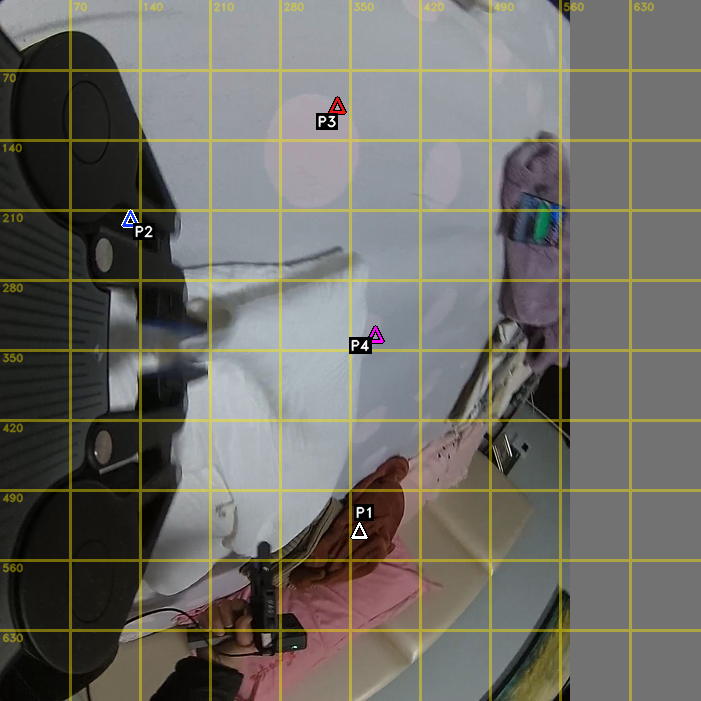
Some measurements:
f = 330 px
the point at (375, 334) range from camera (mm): 306
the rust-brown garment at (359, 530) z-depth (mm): 583
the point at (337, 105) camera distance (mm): 147
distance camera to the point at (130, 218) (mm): 70
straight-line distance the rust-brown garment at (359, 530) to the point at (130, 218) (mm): 679
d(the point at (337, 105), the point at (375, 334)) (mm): 211
